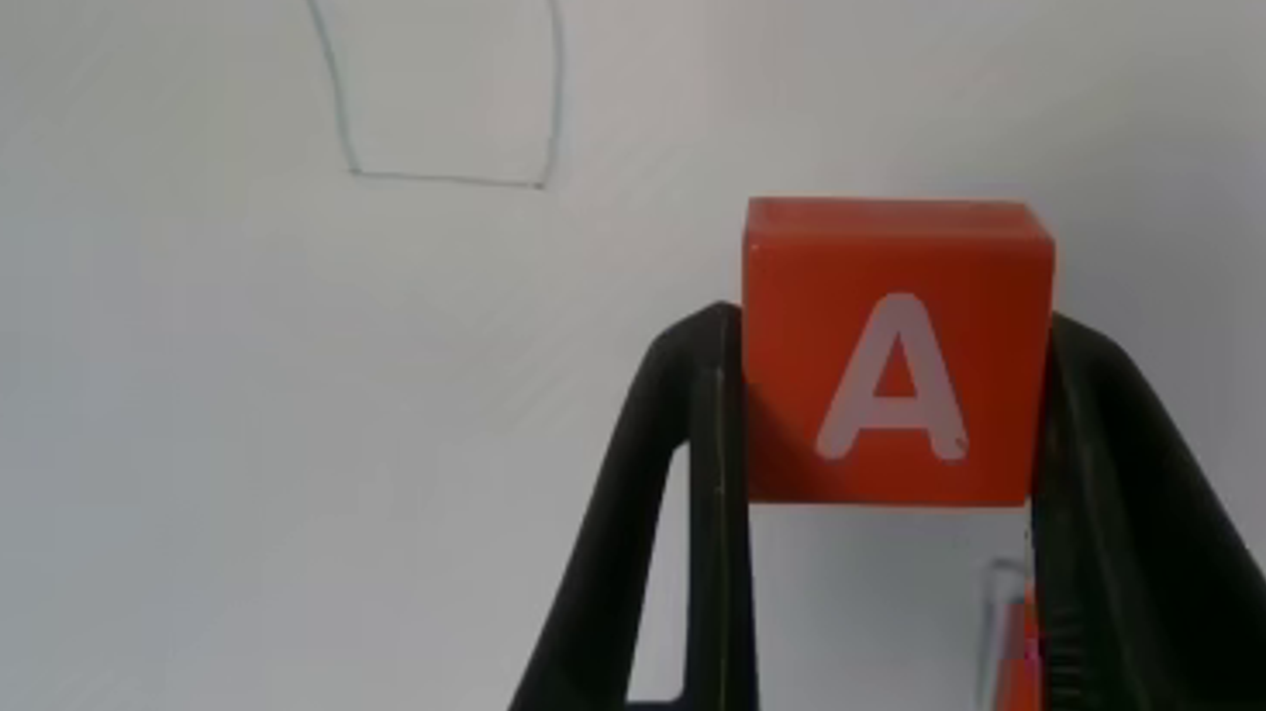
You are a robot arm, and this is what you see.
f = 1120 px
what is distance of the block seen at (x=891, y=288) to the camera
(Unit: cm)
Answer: 10.6 cm.
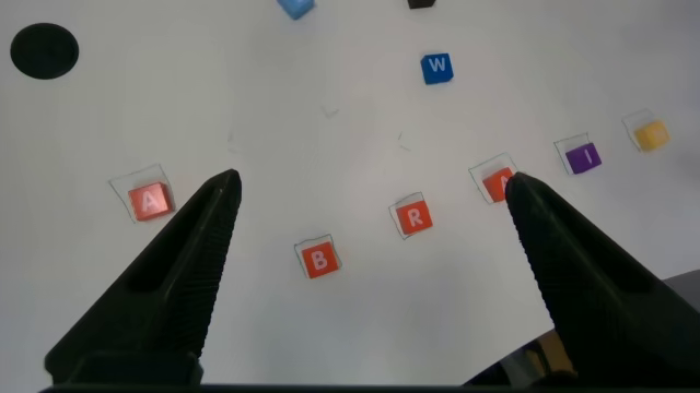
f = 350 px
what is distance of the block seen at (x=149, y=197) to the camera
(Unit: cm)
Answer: 33.0 cm.
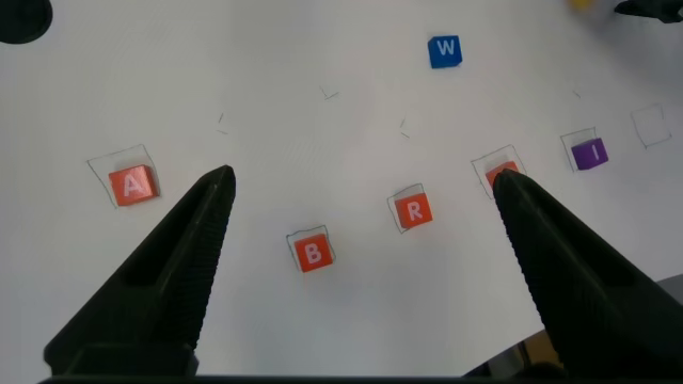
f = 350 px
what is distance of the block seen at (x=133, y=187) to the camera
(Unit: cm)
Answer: 29.6 cm.
